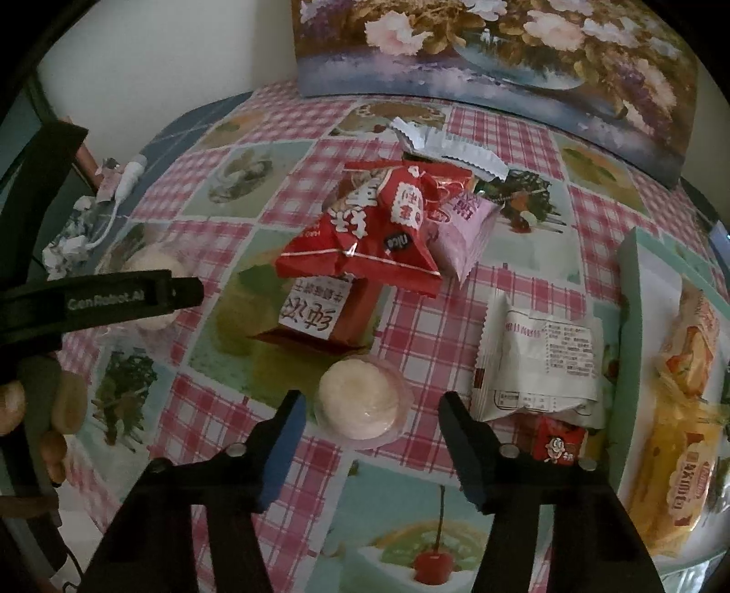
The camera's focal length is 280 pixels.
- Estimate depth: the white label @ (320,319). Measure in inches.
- around 5.0 inches
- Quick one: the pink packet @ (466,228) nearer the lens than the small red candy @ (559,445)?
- no
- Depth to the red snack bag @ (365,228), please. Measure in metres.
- around 0.106 metres
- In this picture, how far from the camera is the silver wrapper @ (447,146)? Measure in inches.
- around 5.0 inches
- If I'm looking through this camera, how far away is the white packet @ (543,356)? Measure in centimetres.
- around 11.3 centimetres
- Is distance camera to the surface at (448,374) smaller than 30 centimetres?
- yes
